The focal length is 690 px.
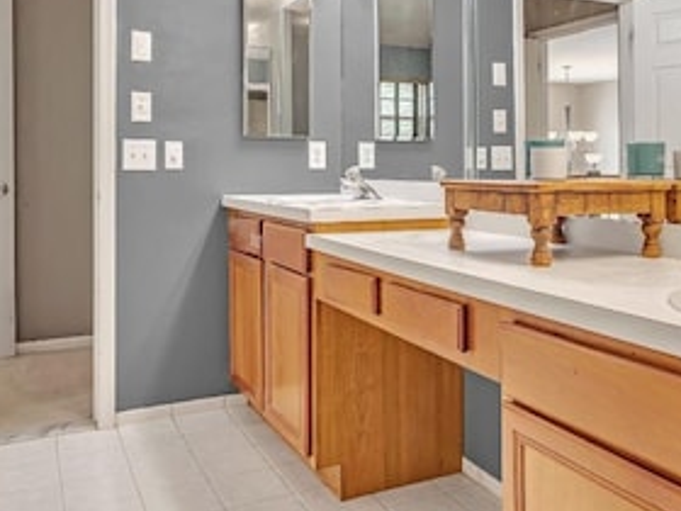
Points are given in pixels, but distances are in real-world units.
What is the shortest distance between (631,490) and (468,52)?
1.56m

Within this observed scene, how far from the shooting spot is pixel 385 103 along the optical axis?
2672 millimetres

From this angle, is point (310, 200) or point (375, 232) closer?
point (375, 232)

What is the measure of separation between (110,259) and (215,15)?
1.06m

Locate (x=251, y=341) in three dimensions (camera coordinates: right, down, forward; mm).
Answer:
(-318, 309, 2586)

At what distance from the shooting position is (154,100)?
2.71 metres

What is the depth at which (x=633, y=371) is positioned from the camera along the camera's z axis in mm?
895

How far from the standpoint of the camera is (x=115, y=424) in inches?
109

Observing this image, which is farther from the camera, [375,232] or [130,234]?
[130,234]

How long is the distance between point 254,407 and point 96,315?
70 centimetres

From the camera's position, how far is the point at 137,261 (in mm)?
2747

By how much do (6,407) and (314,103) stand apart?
1814mm

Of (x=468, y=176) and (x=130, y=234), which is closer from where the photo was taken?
(x=468, y=176)

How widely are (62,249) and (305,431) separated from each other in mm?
2407

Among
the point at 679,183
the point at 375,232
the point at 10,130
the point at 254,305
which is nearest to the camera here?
the point at 679,183

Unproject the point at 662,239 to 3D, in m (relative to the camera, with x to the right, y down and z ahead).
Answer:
(0.70, -0.04, 1.45)

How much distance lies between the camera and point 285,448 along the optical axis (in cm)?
249

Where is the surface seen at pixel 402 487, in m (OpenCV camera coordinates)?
(0.20, 0.71, 2.16)

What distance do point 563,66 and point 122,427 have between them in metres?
2.08

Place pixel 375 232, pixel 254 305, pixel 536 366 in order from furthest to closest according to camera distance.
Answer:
pixel 254 305, pixel 375 232, pixel 536 366

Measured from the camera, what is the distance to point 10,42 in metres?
3.65

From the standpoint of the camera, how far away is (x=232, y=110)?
2842mm

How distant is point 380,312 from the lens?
5.33 ft
